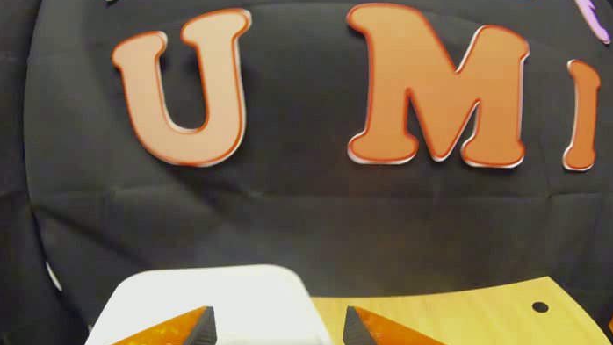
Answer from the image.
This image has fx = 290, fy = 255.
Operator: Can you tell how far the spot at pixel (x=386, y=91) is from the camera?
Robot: 46.7 cm
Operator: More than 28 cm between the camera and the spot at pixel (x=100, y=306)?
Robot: yes
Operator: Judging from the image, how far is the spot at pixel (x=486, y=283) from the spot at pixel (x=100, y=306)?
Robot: 117.4 cm
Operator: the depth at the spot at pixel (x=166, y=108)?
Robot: 51.1 cm
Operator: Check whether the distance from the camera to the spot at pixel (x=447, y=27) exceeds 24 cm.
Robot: yes
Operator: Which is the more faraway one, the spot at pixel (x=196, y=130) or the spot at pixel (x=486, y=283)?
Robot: the spot at pixel (x=486, y=283)
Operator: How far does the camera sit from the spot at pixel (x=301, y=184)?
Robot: 54.2 cm
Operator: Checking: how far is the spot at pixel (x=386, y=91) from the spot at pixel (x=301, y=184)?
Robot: 25.5 cm
